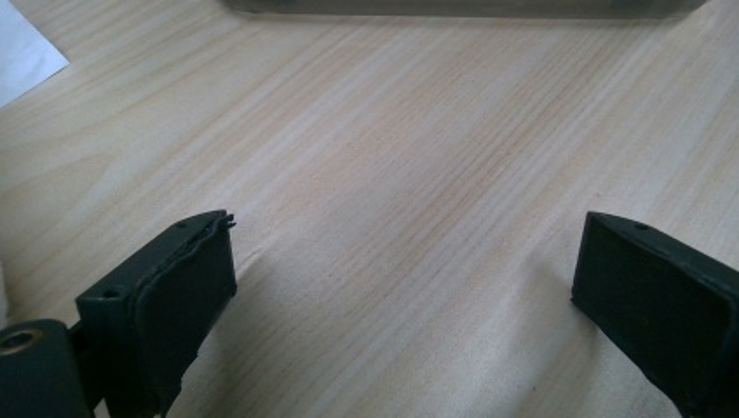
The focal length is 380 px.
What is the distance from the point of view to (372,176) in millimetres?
115

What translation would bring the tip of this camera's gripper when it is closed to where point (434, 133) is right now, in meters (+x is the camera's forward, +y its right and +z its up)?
(0.010, 0.011, 0.031)

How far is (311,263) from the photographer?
4.04 inches

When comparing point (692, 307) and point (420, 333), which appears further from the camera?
point (420, 333)

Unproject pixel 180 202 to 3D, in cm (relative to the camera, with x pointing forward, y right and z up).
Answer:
(11.1, -5.5, 0.2)

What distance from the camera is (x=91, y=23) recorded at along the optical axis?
0.15 m

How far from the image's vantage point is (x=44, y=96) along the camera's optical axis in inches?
5.12

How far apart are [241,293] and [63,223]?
0.191 ft

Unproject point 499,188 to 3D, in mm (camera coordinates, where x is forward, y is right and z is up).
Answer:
(113, 39, 6)

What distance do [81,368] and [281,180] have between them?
0.07 metres

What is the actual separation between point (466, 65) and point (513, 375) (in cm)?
10.3

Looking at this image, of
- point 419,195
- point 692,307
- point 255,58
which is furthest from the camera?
point 255,58

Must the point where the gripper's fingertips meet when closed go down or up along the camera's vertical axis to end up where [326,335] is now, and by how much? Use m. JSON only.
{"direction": "down", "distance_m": 0.025}

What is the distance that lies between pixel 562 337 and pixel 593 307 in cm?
1.3

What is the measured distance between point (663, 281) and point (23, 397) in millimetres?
96

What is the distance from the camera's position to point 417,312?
9.7 centimetres

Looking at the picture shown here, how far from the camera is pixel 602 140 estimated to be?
12.1cm

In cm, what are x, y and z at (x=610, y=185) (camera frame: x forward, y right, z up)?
(11.4, 7.4, 0.7)

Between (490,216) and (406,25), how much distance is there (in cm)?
8.5

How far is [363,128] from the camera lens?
123 millimetres

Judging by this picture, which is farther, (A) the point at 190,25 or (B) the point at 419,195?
(A) the point at 190,25

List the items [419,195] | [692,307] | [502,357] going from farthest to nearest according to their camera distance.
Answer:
1. [419,195]
2. [502,357]
3. [692,307]

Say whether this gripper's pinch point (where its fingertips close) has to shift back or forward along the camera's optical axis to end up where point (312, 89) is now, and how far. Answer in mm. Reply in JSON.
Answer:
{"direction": "forward", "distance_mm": 19}

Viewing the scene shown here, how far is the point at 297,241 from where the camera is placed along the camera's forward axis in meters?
0.11

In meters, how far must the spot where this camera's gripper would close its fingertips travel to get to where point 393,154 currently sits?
0.03

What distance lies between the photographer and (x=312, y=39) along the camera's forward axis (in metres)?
0.14

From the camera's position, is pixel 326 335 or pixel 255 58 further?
pixel 255 58
